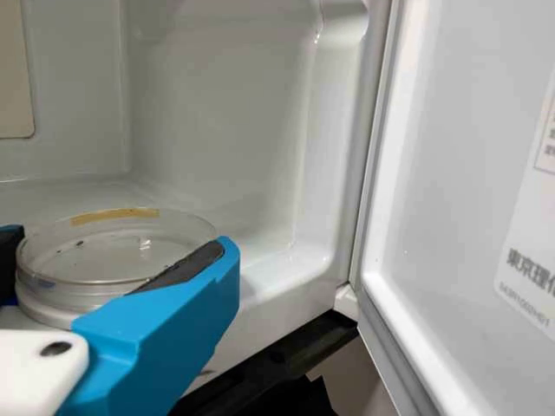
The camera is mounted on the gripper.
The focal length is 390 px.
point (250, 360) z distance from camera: 0.155 m.
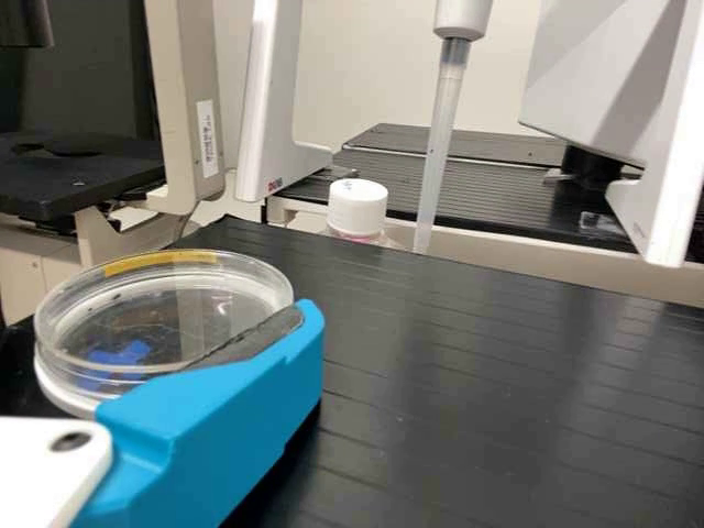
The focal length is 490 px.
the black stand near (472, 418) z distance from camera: 0.175 m.
